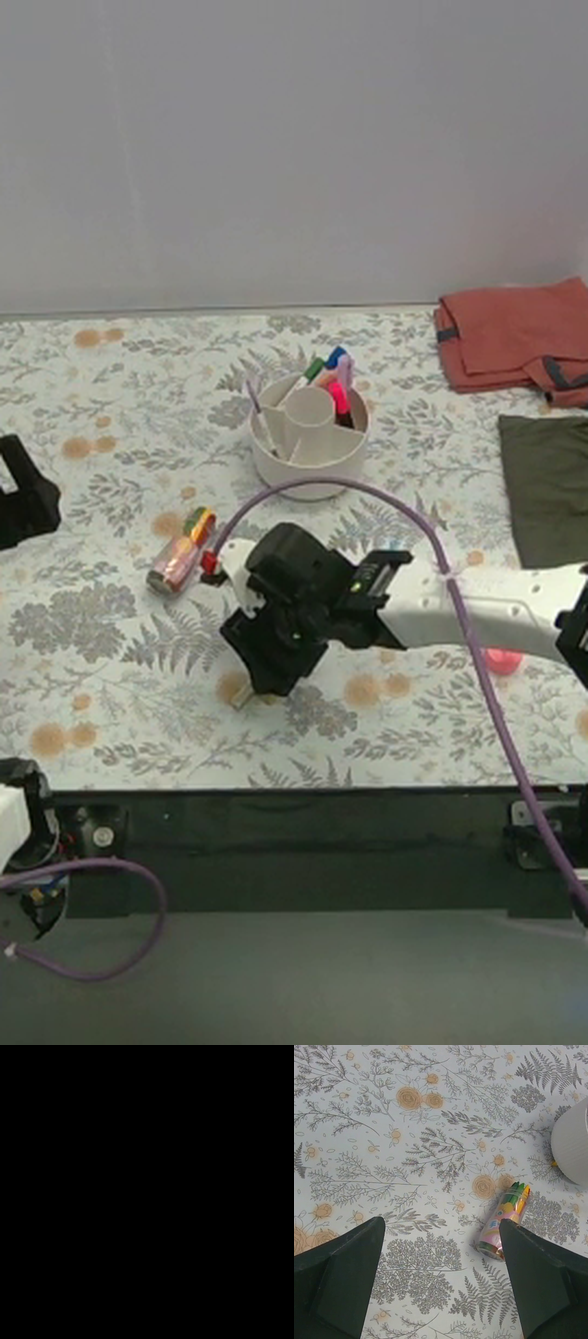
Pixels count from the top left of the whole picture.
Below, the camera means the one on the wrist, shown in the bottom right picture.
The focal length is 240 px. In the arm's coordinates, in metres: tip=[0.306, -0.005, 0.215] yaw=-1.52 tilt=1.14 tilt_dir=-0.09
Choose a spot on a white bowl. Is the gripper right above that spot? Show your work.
White bowl: at (586, 1146)
Where the gripper would land: (400, 1239)
Error right in the image ≈ 0.245 m
Error up in the image ≈ 0.132 m
Image right, in the arm's axes = (cos(yaw), sin(yaw)) = (cos(-1.52), sin(-1.52)) = (0.051, -0.999)
Image up, in the arm's axes = (-sin(yaw), cos(yaw)) = (0.999, 0.051)
Move = error right × image right + error up × image up = 0.245 × (0.051, -0.999) + 0.132 × (0.999, 0.051) = (0.144, -0.238) m
Goal = tip + move = (0.306, -0.005) + (0.144, -0.238) = (0.450, -0.243) m
Length of the move = √(0.144² + (-0.238)²) = 0.278 m
Lined up (within 0.02 m)? 0.278 ≥ 0.02, so no
